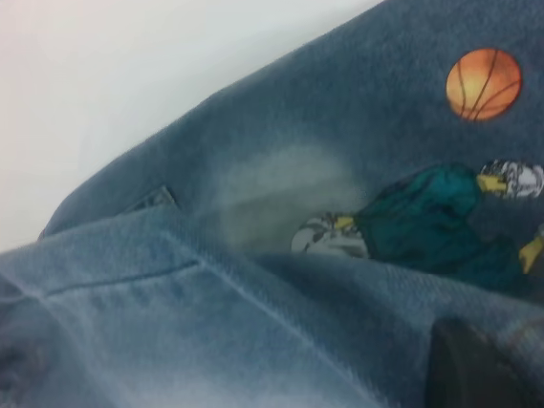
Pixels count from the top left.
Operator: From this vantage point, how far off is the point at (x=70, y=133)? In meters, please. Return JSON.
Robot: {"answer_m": 0.442}
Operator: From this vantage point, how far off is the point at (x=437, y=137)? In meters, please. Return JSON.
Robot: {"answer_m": 0.235}
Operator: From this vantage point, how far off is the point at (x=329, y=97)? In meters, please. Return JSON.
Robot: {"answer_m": 0.260}
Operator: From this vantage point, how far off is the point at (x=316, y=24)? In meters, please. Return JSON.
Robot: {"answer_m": 0.277}
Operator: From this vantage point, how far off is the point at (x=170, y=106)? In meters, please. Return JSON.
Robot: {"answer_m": 0.354}
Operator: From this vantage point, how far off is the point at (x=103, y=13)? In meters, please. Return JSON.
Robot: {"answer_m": 0.402}
